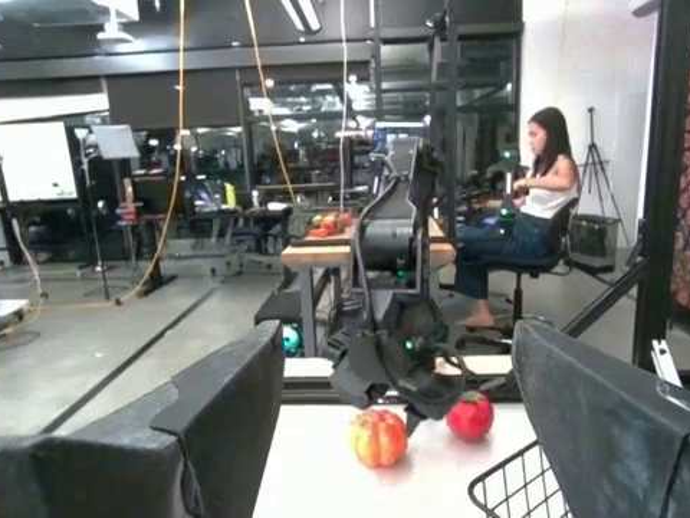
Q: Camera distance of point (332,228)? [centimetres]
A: 246.6
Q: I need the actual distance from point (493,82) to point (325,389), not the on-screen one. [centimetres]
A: 478.3
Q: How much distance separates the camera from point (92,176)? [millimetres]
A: 4386
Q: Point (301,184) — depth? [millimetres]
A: 4874
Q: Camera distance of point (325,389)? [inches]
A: 32.6
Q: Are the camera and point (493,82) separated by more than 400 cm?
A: Yes
